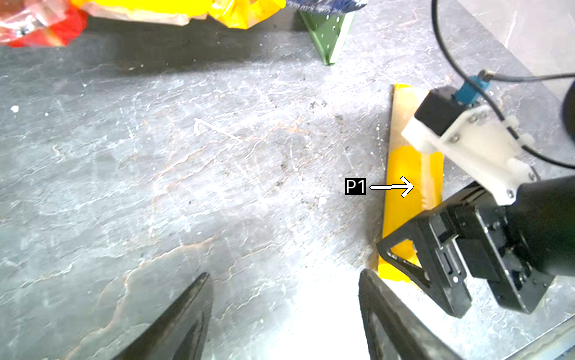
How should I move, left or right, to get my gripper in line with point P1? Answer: right
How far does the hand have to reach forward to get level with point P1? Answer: about 5.7 inches
